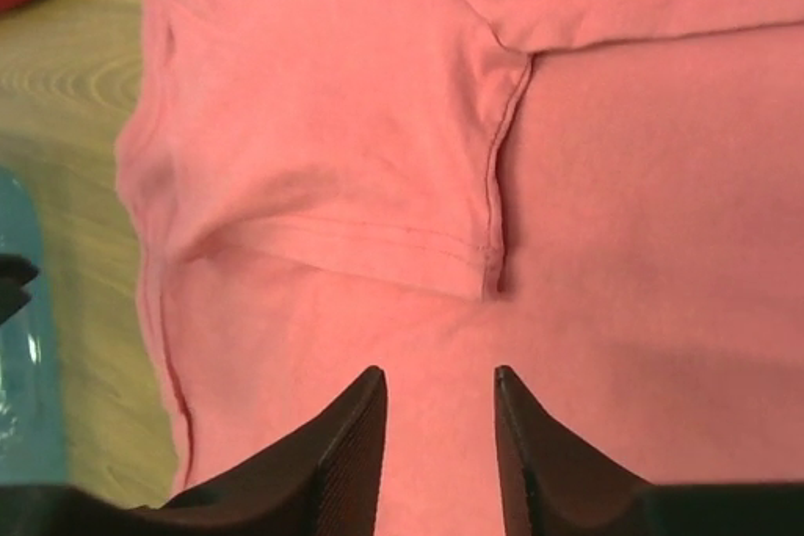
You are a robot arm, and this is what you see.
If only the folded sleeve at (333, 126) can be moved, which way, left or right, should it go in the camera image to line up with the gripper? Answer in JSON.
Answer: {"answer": "right"}
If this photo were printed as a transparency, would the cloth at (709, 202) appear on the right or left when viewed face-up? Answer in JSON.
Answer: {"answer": "right"}
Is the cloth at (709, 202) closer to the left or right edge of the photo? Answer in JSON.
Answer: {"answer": "right"}
